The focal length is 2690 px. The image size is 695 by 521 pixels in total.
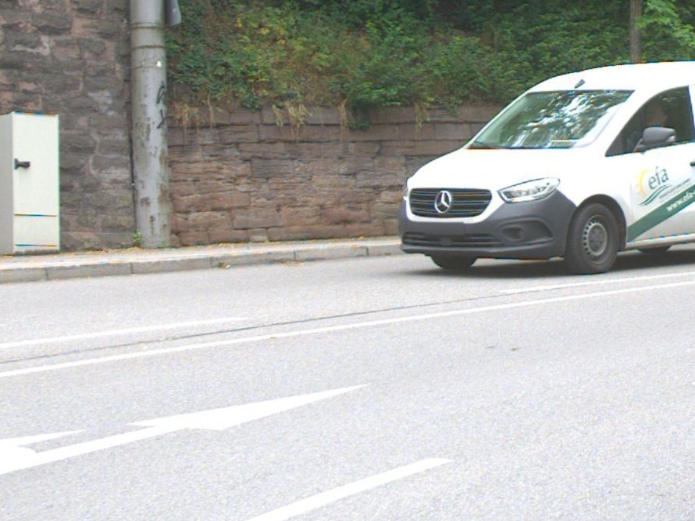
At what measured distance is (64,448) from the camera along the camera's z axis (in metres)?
12.1

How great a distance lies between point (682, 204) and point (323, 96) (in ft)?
26.1

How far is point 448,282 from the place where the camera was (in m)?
22.4

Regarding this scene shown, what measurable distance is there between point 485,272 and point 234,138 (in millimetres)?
6762

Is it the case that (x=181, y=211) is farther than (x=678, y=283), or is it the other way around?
(x=181, y=211)

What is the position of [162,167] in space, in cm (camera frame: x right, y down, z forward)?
(-195, -98, 2848)

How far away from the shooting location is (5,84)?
27.3 m

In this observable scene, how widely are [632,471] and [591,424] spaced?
1.60 m

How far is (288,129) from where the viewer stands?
30005mm

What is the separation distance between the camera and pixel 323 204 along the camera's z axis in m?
30.4

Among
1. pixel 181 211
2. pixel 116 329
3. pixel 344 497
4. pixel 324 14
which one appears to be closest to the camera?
pixel 344 497

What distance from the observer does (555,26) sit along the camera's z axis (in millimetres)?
33667

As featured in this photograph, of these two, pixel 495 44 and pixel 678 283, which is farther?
pixel 495 44

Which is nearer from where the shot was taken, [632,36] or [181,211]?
[181,211]

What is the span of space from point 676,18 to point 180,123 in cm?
858

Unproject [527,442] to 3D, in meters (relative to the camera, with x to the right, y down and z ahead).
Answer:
(0.82, 0.82, 12.29)

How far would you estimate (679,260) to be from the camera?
24.6 metres

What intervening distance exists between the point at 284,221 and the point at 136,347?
43.6ft

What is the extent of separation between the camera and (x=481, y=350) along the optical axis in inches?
645

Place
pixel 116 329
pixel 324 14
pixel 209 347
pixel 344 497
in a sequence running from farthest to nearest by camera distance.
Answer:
1. pixel 324 14
2. pixel 116 329
3. pixel 209 347
4. pixel 344 497

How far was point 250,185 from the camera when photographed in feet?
97.5

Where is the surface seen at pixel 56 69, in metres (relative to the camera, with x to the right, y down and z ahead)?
(-2.99, -1.96, 27.81)

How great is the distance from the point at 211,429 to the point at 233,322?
569cm
